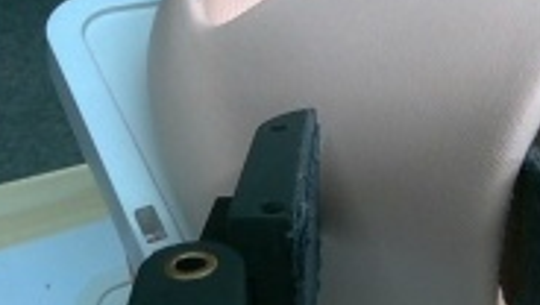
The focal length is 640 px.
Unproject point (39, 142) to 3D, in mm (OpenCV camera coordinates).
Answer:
(-426, -21, 1255)

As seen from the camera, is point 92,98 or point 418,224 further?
point 92,98

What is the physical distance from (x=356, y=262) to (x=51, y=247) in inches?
10.76

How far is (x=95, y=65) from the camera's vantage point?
0.178 meters

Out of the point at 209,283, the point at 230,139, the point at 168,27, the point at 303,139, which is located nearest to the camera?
the point at 209,283

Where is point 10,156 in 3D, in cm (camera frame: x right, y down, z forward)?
(-46.5, 0.6, 122.2)

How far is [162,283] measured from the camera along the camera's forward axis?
0.068m

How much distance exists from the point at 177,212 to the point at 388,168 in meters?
0.067

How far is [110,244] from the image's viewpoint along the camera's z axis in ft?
1.120

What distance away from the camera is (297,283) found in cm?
7.7

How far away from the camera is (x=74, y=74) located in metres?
0.174

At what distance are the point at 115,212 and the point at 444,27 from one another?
93mm

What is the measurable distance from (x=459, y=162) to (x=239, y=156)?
0.157 ft

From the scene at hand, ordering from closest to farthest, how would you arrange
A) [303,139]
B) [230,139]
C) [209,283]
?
[209,283], [303,139], [230,139]

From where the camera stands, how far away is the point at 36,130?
4.171 ft

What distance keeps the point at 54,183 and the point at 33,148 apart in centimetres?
91.5

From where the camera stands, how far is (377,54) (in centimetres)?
9.4

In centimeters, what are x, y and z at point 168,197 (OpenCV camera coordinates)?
(-2.2, 1.0, 14.8)

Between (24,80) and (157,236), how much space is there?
4.315 ft

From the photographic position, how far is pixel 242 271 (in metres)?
0.070

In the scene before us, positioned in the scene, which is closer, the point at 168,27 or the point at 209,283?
the point at 209,283

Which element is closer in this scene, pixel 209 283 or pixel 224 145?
pixel 209 283

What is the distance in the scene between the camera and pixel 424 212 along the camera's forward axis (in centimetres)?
8.2
